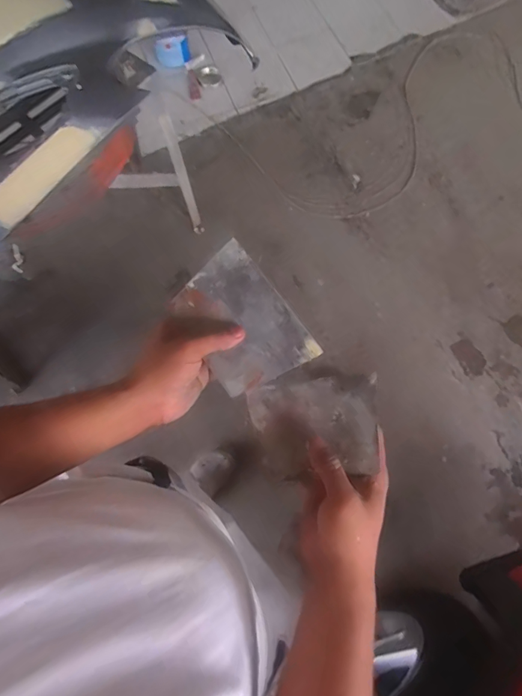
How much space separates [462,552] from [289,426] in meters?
1.279

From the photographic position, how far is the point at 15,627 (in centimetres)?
20.8

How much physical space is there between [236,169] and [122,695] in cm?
196.9

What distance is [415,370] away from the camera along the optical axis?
60.94 inches

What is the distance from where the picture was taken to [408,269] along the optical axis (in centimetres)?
168.8

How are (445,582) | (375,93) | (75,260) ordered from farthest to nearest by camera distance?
(375,93) → (75,260) → (445,582)

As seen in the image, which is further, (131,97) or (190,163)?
(190,163)

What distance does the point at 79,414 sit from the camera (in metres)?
0.371

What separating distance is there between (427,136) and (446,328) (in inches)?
38.88

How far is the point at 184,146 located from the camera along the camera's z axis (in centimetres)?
194.5

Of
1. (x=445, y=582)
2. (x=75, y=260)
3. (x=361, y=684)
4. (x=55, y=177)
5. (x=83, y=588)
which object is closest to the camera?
(x=83, y=588)

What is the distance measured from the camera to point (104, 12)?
0.779 m

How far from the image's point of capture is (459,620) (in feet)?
2.958

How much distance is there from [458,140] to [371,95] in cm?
49.0

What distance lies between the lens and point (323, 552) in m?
0.369

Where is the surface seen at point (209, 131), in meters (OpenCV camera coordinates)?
(-0.257, -1.066, 1.960)

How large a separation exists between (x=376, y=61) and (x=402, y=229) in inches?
44.04

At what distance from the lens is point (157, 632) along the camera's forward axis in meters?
0.274

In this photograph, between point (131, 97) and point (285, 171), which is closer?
point (131, 97)

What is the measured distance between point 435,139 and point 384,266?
785 millimetres

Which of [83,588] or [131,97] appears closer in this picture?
[83,588]

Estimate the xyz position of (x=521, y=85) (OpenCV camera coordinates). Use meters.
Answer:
(1.281, -1.301, 2.044)

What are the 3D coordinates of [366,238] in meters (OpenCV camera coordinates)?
(0.432, -0.459, 1.722)
